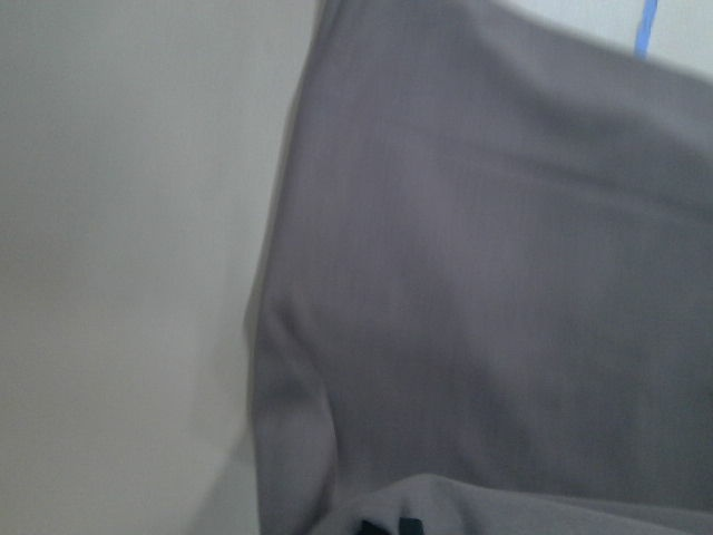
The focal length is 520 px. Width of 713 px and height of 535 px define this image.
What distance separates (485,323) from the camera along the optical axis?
1.046ft

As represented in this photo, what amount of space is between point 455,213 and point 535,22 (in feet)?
0.474

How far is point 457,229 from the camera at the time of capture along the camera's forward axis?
320 mm

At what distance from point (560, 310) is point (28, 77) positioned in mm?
334

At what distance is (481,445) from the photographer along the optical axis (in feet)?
1.021

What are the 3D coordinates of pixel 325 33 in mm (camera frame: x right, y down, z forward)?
(-19, -142, 310)

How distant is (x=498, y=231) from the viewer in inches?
12.87

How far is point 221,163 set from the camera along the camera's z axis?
11.41 inches

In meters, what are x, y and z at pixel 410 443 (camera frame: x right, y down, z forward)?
(0.031, 0.100, 0.301)

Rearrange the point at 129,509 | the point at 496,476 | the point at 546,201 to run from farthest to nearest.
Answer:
the point at 546,201
the point at 496,476
the point at 129,509

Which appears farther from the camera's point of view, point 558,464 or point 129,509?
point 558,464

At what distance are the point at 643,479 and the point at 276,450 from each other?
0.781ft

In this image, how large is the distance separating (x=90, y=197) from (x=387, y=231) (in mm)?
163

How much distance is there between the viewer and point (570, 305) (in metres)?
0.334

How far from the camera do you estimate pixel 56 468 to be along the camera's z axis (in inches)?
10.19

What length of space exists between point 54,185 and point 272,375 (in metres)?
0.152

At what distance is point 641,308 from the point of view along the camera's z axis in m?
0.346

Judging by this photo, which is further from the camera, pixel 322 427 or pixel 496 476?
pixel 496 476

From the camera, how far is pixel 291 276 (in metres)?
0.294

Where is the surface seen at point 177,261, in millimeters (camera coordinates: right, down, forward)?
(-97, -5, 280)

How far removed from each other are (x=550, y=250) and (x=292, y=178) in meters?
0.171

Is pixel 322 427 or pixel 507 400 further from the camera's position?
pixel 507 400

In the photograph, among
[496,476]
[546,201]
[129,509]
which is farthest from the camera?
[546,201]
